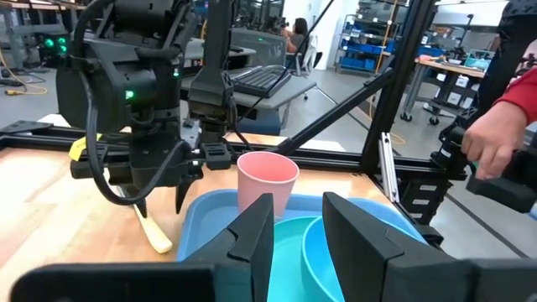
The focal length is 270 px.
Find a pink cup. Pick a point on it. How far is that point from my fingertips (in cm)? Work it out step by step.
Where the fingertips would meet: at (296, 201), depth ≈ 11.0 cm
Pink cup: at (269, 172), depth ≈ 38.2 cm
Ahead = object depth - fingertip depth = 38.2 - 11.0 = 27.2 cm
Right of the fingertips ≈ -1.2 cm
Down from the fingertips ≈ 0.7 cm
Total distance = sqrt(ahead^2 + right^2 + down^2) = sqrt(27.2^2 + (-1.2)^2 + 0.7^2) = 27.2 cm
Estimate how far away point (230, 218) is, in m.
0.414
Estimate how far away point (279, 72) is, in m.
1.155
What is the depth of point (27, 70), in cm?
358.6
